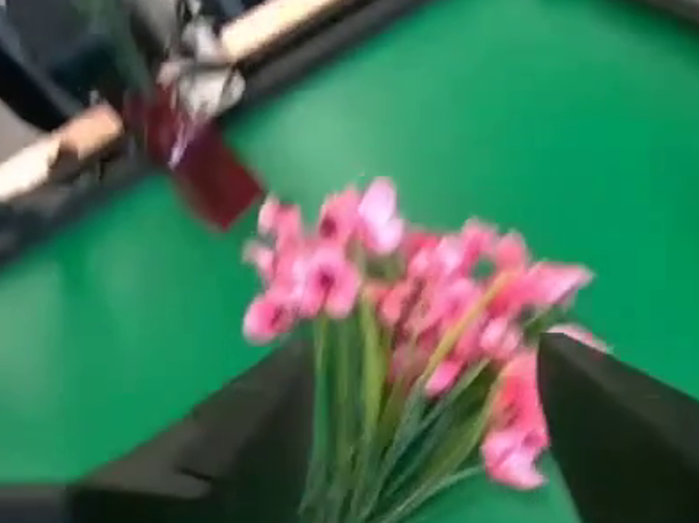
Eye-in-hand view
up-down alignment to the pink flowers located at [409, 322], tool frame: 7.2 cm down.
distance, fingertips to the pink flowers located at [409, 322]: 17.9 cm.
